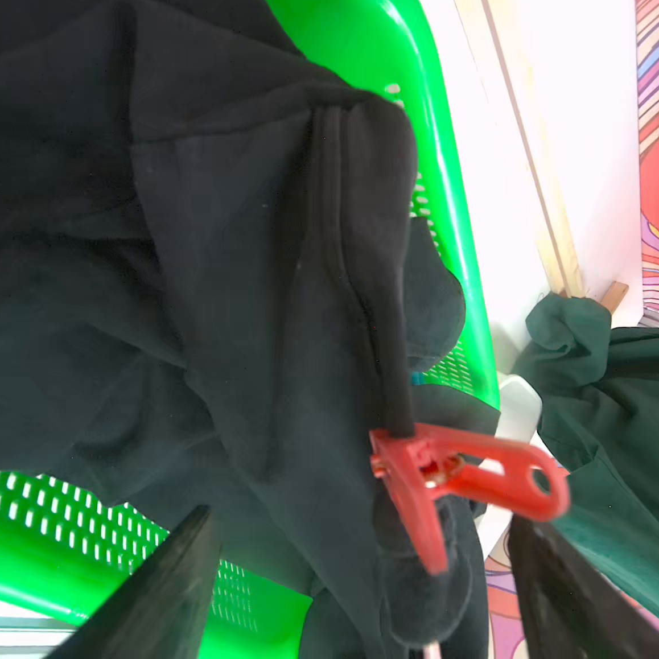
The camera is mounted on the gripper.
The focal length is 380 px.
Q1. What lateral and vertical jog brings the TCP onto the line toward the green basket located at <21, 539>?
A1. Move 131 millimeters left and 52 millimeters down to align with the green basket located at <21, 539>.

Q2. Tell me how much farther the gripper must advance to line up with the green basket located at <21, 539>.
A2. I'd say 32 millimeters.

